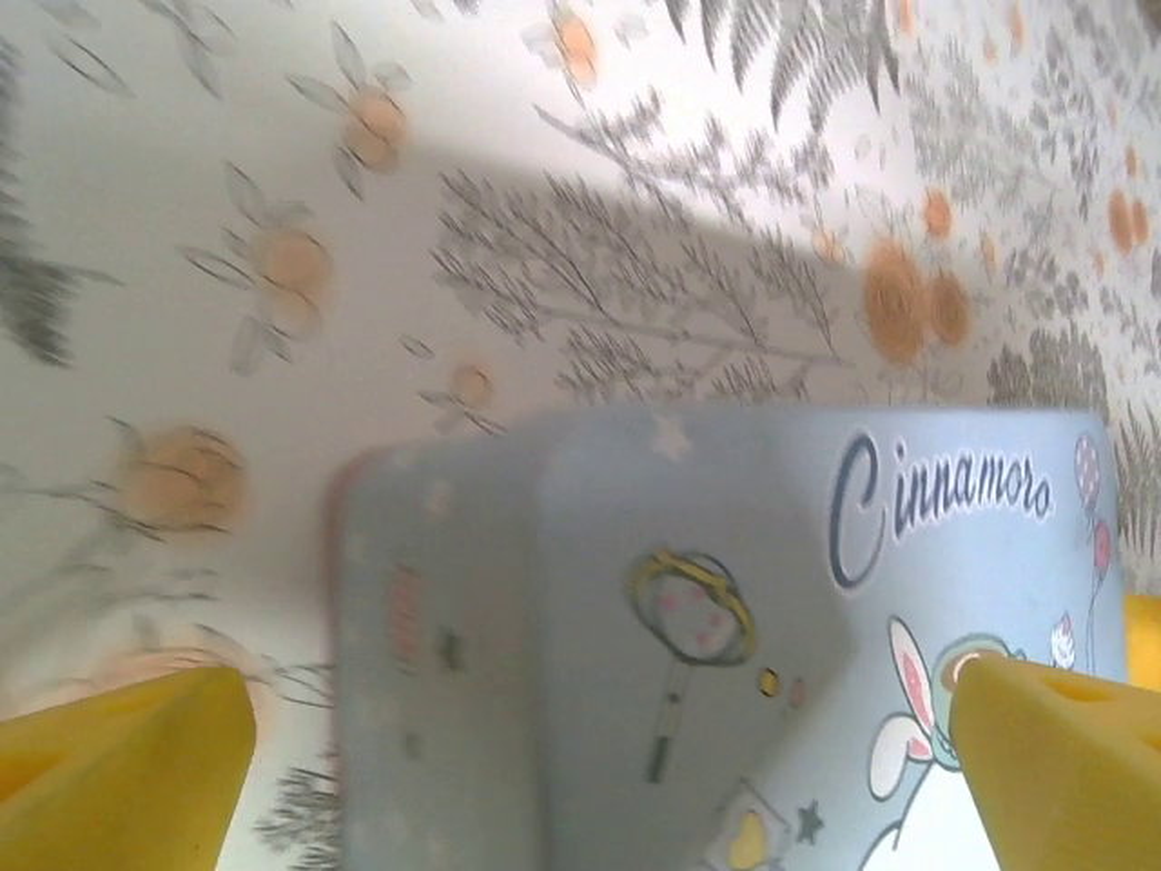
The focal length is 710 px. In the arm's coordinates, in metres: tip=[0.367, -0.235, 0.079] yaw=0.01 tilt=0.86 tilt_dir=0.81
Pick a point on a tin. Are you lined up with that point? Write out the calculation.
Tin: at (724, 637)
Spot straight below the gripper: (600, 695)
Offset right in the image ~ 0.006 m
Offset up in the image ~ 0.009 m
Image right, in the arm's axes = (cos(yaw), sin(yaw)) = (cos(0.01), sin(0.01)) = (1.000, 0.010)
Image up, in the arm's axes = (-sin(yaw), cos(yaw)) = (-0.010, 1.000)
Move = offset right * image right + offset up * image up = 0.006 * (1.000, 0.010) + 0.009 * (-0.010, 1.000) = (0.006, 0.009) m
Target = tip + move = (0.367, -0.235) + (0.006, 0.009) = (0.373, -0.226) m
Length of the move = sqrt(0.006**2 + 0.009**2) = 0.011 m
Lined up (within 0.02 m)? 0.011 < 0.02, so yes
